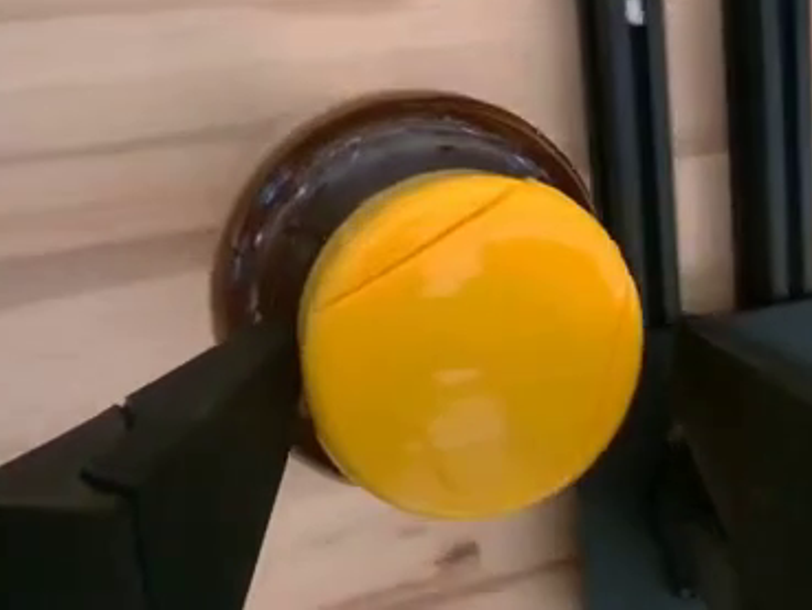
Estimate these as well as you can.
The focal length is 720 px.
| sideways move to the yellow cap seen at (472, 311) | left by 0.004 m |
| Wrist-cam up/down from the gripper axis toward the yellow cap seen at (472, 311) | up |
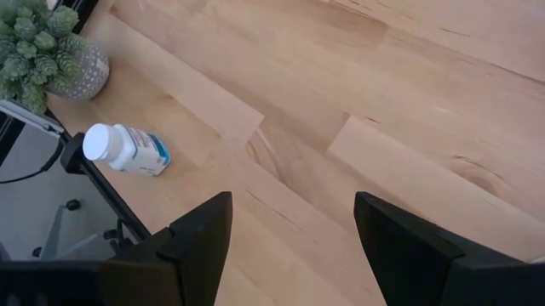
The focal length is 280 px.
| sideways move to the white bottle seen at (117, 144) | left by 0.169 m |
| Wrist-cam up/down from the gripper axis toward the plant seen at (40, 46) | up |
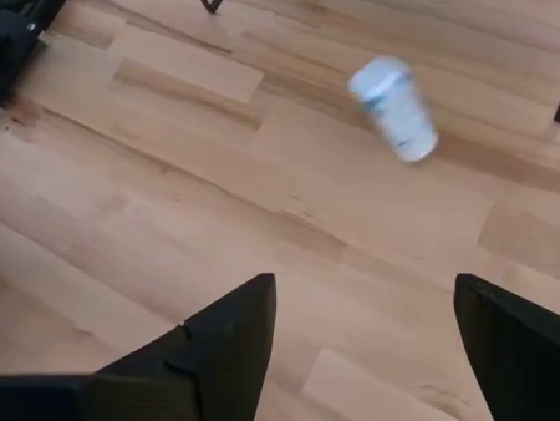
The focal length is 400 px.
| sideways move to the white bottle seen at (382, 87) | right by 0.028 m |
| Wrist-cam up/down from the gripper axis toward the white bottle seen at (382, 87) | up |
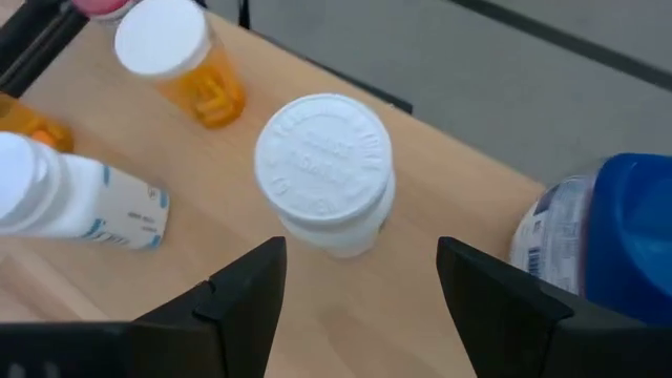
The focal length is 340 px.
| sideways move to the white bottle seen at (70, 198) | left by 0.118 m |
